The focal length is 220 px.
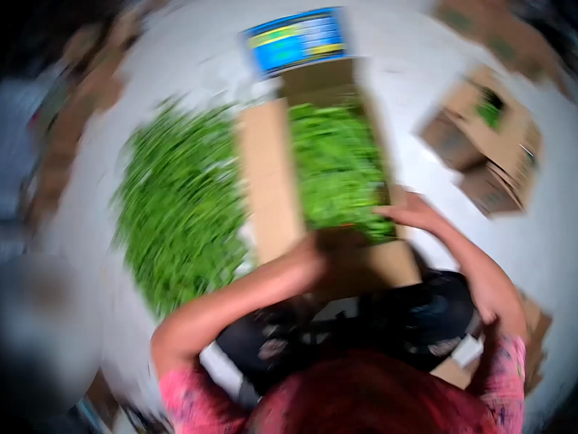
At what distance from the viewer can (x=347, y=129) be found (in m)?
0.444

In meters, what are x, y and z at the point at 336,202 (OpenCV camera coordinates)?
(0.097, -0.029, 0.448)

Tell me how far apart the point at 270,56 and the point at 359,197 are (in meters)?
0.404

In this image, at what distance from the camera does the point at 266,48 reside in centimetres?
42.8

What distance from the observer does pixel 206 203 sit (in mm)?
734

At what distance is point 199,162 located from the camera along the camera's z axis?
775 mm

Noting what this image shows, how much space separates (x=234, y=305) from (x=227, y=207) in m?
0.531

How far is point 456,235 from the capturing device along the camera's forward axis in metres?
0.286

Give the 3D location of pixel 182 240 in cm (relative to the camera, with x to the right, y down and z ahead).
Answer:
(-37.7, 8.1, 72.1)

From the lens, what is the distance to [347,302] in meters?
0.713

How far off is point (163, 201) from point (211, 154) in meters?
0.256

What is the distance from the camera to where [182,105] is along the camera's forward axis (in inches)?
34.42

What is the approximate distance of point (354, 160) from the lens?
451mm

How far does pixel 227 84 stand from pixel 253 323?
95.0 centimetres

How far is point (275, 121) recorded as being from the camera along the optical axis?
0.436 metres

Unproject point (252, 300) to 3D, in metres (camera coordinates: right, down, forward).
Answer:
(-0.046, 0.103, 0.259)
